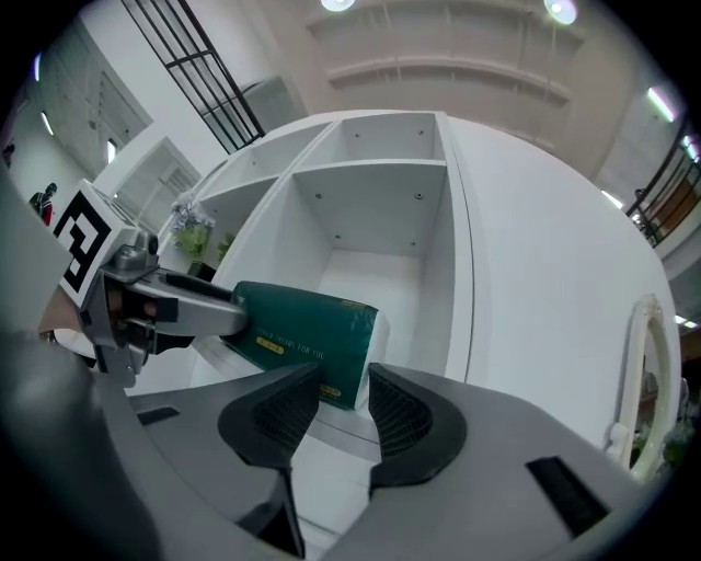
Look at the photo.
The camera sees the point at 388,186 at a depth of 0.245 meters.
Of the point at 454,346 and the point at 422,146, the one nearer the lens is the point at 454,346.
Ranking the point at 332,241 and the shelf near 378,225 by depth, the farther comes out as the point at 332,241.
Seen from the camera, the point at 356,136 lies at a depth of 0.415 meters.
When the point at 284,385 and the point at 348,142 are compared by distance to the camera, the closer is the point at 284,385.
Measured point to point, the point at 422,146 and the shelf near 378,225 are 0.320 meters apart.
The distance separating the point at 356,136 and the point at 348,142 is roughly 0.031 meters.
